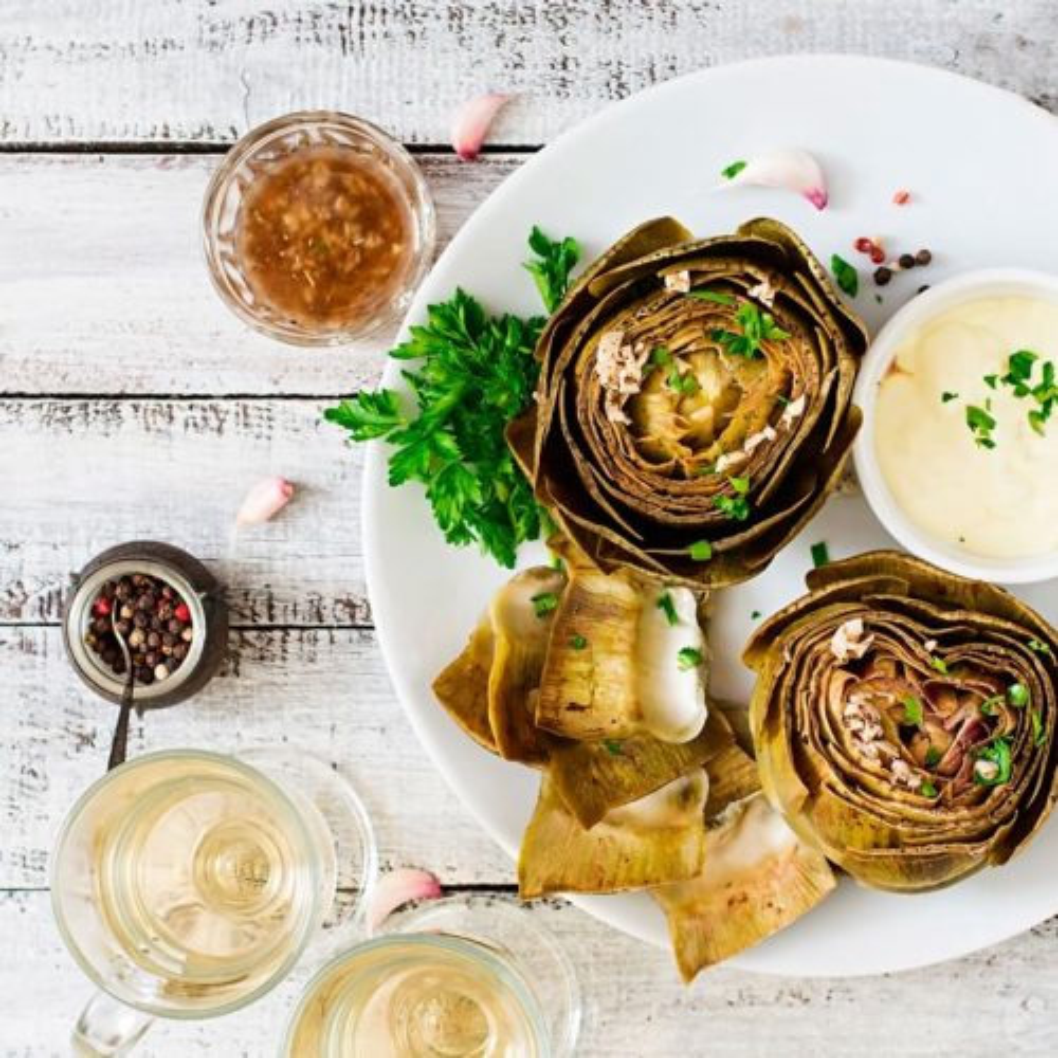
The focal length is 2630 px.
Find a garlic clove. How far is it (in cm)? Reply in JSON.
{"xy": [786, 174], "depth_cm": 75.4}
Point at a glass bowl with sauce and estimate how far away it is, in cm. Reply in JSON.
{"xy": [318, 229], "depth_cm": 80.5}
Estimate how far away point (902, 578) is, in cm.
72.5
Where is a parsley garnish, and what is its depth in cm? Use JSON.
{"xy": [464, 411], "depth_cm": 75.5}
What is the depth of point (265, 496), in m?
0.812
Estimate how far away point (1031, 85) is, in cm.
79.3
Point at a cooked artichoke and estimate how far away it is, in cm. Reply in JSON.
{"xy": [690, 400], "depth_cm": 71.5}
